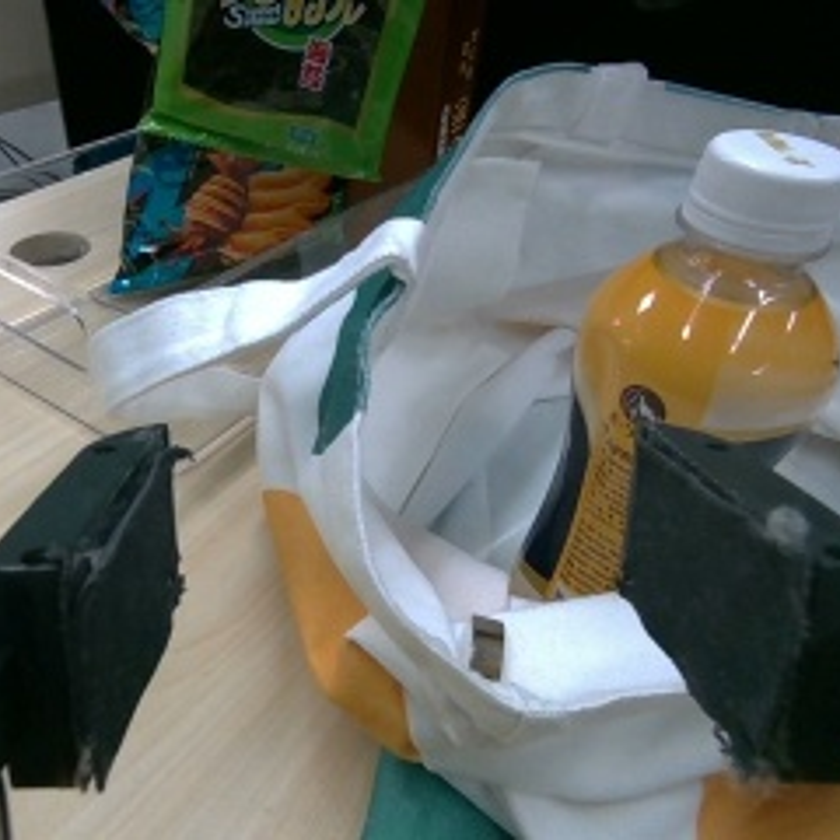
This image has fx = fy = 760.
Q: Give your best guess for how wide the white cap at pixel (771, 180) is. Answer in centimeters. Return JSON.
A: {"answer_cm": 2.9}
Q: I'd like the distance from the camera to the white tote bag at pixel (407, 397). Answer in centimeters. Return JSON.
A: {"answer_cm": 34.4}
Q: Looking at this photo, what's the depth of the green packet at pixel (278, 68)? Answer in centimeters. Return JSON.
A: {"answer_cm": 31.7}
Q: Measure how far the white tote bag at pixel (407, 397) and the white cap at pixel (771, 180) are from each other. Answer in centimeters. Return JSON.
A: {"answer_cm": 20.4}
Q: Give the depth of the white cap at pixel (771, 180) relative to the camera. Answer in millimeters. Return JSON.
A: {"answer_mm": 152}
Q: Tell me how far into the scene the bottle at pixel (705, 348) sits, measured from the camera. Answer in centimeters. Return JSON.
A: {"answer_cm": 16.8}
